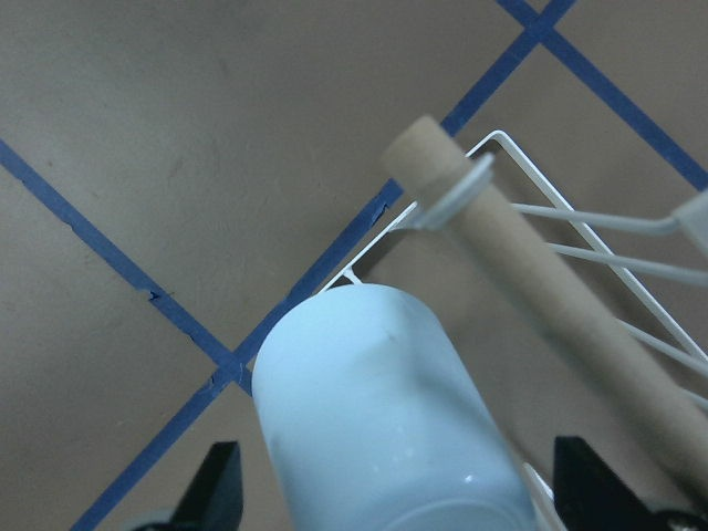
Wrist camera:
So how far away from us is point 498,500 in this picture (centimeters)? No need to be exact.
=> 12
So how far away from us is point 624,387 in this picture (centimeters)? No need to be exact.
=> 19
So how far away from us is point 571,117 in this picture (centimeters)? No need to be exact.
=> 27
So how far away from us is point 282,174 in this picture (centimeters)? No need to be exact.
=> 27
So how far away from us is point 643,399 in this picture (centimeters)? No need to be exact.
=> 19
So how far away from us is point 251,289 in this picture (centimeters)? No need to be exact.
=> 27
